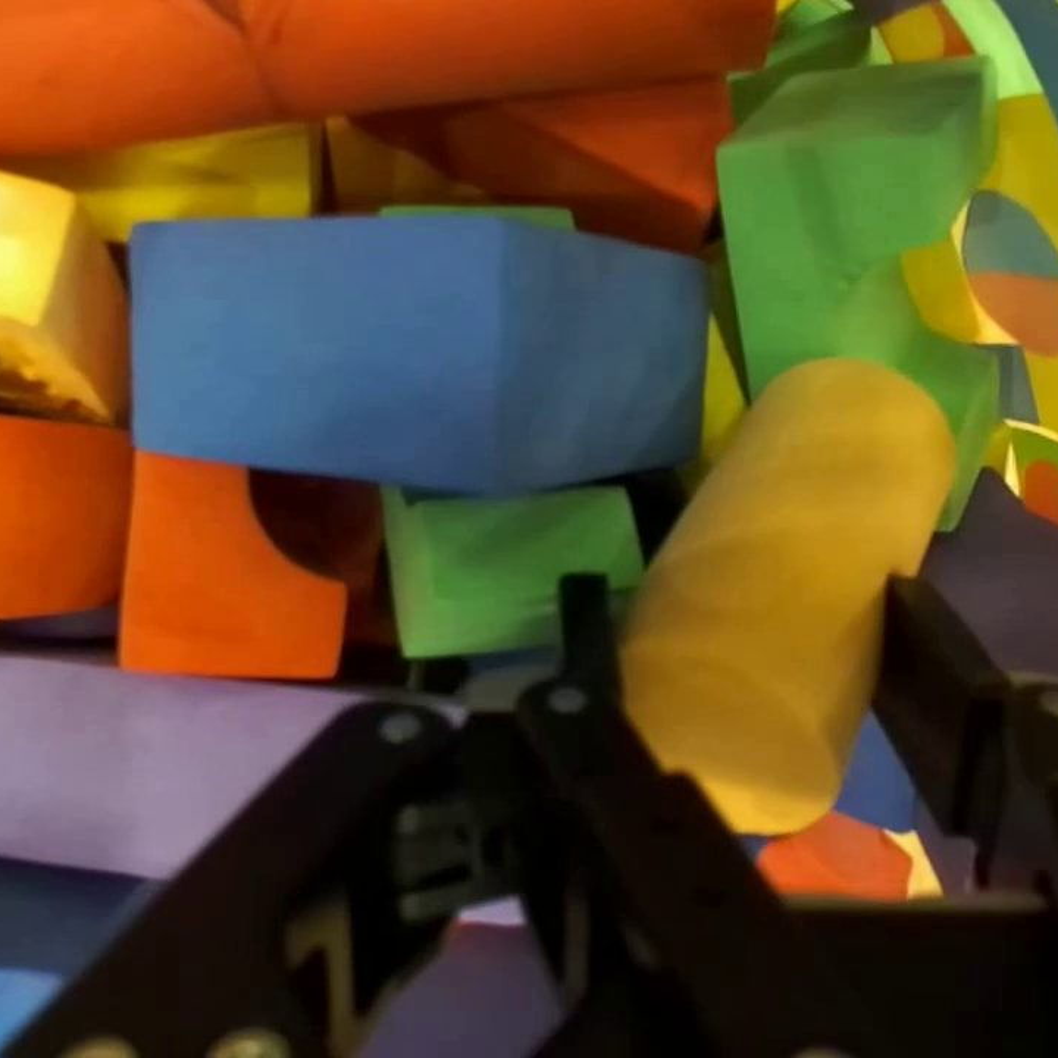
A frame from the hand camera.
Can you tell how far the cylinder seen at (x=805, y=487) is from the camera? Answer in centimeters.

approximately 17 centimeters

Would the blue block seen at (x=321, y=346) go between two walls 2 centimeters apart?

no

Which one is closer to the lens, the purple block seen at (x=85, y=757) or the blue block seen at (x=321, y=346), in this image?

the blue block

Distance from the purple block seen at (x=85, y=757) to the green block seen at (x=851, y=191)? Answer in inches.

approximately 7 inches

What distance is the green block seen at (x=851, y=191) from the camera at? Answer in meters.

approximately 0.18 meters

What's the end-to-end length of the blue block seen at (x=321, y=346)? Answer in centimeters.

approximately 10 centimeters

